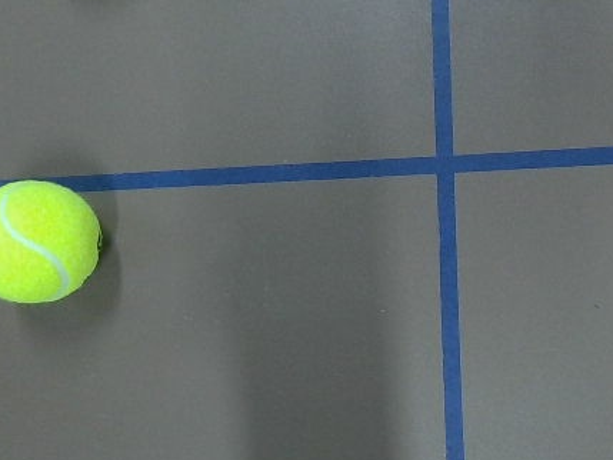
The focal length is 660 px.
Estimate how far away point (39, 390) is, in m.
0.40
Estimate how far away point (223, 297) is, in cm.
39.1
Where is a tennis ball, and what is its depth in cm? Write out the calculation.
Location: (33, 236)
Endpoints: (32, 180), (32, 302)
Span in pixels = 302 - 180 = 122 px
Real span ≈ 6.5 cm
Depth = focal length · real span / span in pixels = 660 · 6.5 / 122 = 35.2 cm
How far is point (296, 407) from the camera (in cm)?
38.6
